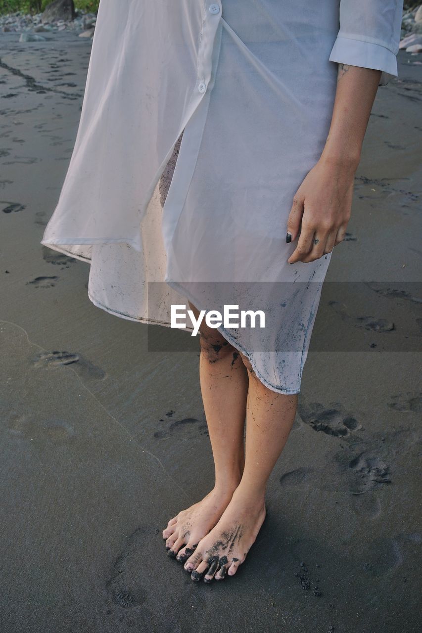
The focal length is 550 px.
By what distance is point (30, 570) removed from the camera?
1283 millimetres

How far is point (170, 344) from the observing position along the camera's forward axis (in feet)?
6.87

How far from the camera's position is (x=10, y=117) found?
15.3ft

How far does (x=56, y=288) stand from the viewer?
2.40 meters

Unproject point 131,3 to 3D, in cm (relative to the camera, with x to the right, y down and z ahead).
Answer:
(-15, -58, 102)

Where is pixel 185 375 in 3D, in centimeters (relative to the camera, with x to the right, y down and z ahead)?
(-9, 21, 193)

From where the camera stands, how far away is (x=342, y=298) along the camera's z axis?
2.34 m

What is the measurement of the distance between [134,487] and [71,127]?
140 inches

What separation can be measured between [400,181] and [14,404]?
2.73 metres

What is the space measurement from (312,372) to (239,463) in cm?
65

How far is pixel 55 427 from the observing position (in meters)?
1.69

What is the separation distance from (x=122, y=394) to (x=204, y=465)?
41 cm

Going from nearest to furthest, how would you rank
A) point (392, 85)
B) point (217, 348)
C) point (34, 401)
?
point (217, 348) → point (34, 401) → point (392, 85)

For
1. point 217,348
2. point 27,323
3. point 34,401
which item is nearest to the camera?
point 217,348

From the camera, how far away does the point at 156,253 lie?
1253 millimetres

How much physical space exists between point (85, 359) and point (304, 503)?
954 millimetres

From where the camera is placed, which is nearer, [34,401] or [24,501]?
[24,501]

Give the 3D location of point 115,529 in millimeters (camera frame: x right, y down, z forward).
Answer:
(-245, 544, 1390)

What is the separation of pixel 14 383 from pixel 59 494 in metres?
0.53

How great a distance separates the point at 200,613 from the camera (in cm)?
121

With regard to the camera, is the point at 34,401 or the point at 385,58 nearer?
the point at 385,58

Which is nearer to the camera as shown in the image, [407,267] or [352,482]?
[352,482]

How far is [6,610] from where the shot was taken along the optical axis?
120cm
